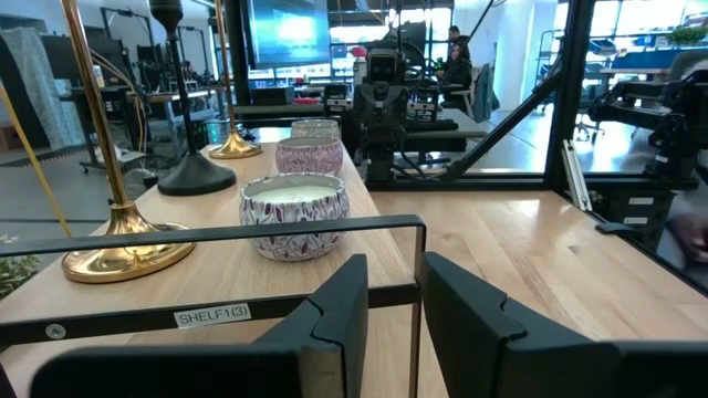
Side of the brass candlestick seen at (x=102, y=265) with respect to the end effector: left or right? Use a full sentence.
The brass candlestick seen at (x=102, y=265) is positioned to the gripper's left.

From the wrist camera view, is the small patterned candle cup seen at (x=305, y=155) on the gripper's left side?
Yes.

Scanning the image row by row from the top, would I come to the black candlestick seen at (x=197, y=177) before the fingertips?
Yes.

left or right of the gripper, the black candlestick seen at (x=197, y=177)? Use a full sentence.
Measured against the claw, the black candlestick seen at (x=197, y=177) lies left.

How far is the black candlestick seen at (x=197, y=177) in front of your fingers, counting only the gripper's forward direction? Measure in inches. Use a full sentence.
In the pointing direction, the distance still to close between the jaws and the black candlestick seen at (x=197, y=177) is 8.0 in.

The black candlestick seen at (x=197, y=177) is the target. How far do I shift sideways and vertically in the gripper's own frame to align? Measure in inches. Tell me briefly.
Move 5.9 in left and 1.2 in down.

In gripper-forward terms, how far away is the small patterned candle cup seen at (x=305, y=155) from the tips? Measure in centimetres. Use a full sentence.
The along-axis distance from the fingertips to the small patterned candle cup seen at (x=305, y=155) works out to 20.9 cm.

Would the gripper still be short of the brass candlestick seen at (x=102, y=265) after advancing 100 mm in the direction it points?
No.

